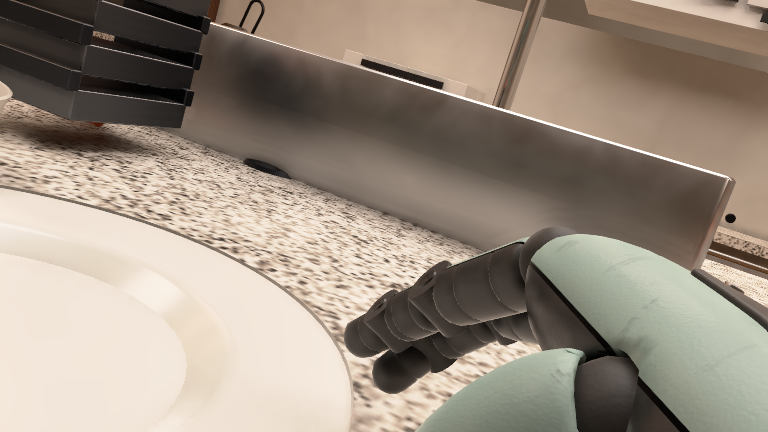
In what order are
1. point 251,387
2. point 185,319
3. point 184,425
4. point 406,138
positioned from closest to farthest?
point 184,425
point 251,387
point 185,319
point 406,138

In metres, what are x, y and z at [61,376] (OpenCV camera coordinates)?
(-0.098, 0.049, 0.196)

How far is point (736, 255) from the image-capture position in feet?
8.016

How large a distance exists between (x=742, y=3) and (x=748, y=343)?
8.907 ft

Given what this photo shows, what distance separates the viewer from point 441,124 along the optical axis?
60.6 cm

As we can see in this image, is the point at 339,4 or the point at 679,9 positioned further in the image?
the point at 339,4

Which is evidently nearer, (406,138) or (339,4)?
(406,138)

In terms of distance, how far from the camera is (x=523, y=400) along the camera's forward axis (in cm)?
7.5

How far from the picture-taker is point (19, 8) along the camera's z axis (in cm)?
49.6

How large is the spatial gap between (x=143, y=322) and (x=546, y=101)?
3.037m

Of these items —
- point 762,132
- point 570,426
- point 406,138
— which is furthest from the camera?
point 762,132

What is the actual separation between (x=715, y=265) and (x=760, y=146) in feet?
6.736

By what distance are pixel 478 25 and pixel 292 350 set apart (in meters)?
3.152

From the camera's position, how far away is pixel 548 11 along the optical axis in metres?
3.504

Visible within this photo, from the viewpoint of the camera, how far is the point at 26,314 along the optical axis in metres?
0.226

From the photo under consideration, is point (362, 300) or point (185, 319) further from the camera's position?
point (362, 300)

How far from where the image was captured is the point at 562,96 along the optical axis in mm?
3068

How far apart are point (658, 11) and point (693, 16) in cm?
13.6

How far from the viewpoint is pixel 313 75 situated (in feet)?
2.133

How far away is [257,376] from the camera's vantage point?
210mm

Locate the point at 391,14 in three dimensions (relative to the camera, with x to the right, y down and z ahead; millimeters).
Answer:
(39, -1041, 3342)

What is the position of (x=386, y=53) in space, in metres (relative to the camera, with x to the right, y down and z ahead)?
(0.013, -0.845, 3.366)

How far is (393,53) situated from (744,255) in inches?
74.01
